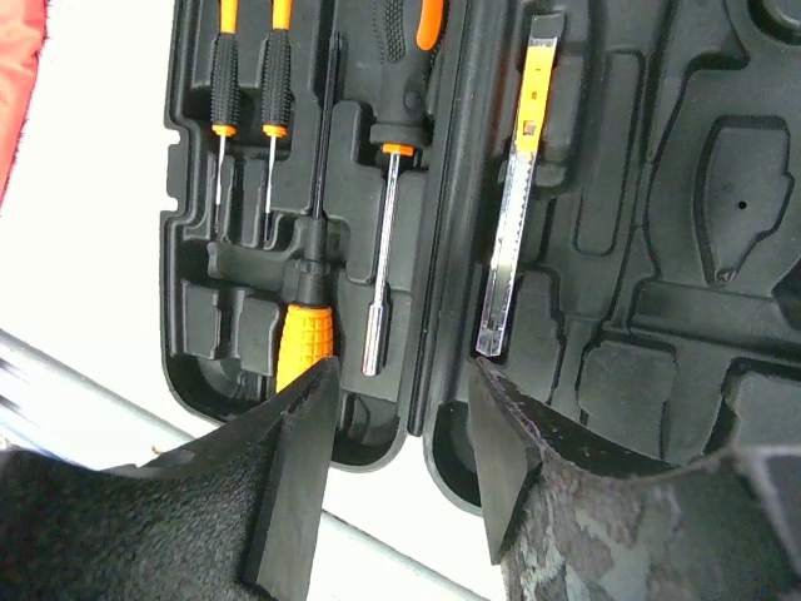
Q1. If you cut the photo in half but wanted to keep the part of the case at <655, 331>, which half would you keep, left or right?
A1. right

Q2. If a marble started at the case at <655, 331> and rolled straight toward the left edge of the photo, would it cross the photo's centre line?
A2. yes

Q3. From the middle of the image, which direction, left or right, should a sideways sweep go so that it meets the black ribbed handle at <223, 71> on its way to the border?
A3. left

